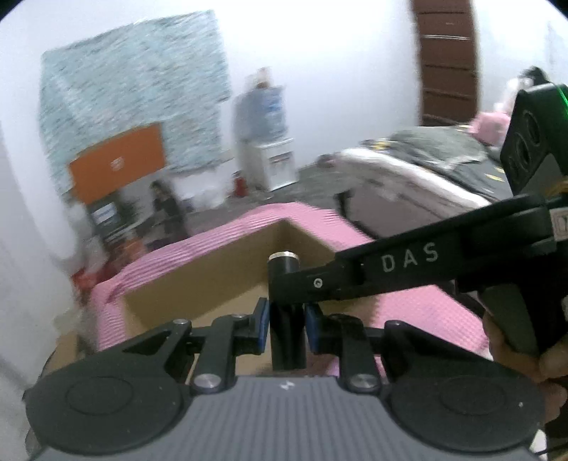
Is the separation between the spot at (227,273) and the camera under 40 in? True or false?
true
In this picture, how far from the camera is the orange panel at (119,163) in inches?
around 38 in
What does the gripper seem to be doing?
It seems to be holding a black cylinder over an open cardboard-coloured box.
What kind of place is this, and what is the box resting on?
It looks like a cluttered room indoors, with the box on a pink checked cloth.
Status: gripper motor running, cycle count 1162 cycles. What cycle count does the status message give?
The status message gives a count of 1162 cycles.
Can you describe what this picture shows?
A black gripper holds a dark cylinder above an open tan box on a pink checked cloth, with a hand on the right and a water dispenser in the room behind.
